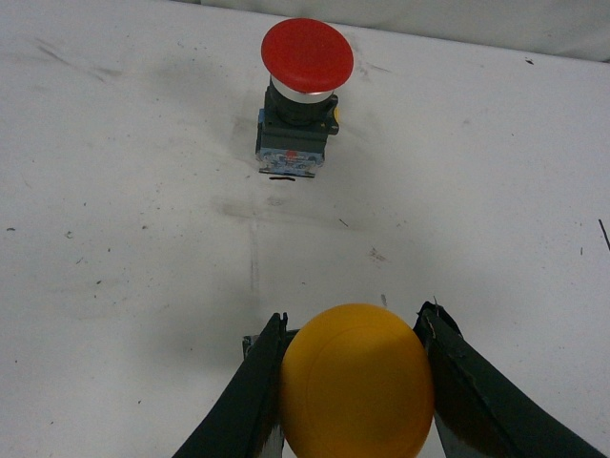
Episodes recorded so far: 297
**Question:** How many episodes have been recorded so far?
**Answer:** 297 episodes

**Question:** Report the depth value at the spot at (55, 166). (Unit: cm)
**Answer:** 19.9 centimetres

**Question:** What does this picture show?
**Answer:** A dark gripper is around a rounded yellow-orange object above a scuffed white surface, where a red mushroom-shaped push button also sits.

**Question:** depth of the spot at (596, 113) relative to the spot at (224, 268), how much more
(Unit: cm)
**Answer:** 9.4 centimetres

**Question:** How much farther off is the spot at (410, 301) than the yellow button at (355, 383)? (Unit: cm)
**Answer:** 12.2 centimetres

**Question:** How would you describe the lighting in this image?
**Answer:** Soft and somewhat dim

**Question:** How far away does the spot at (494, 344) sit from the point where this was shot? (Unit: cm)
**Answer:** 20.0 centimetres

